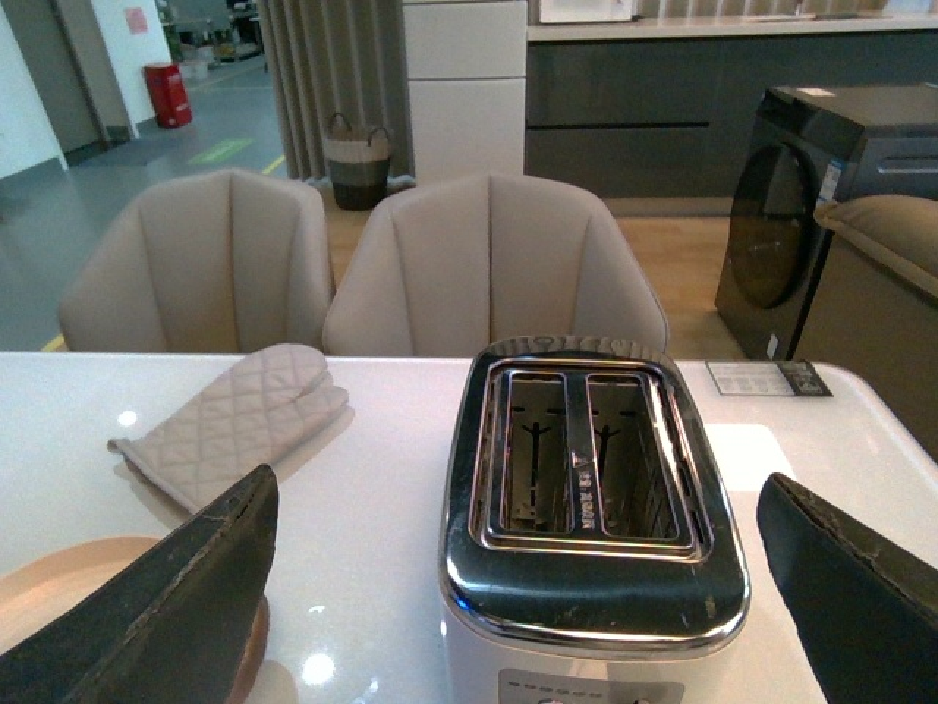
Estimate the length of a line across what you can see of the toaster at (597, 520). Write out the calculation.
Real span ~ 14.9 cm
Edges: (443, 520), (733, 520)
Span in the image = 733 - 443 = 290 px
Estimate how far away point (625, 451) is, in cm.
43.4
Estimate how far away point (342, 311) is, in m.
0.835
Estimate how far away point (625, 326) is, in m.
0.837
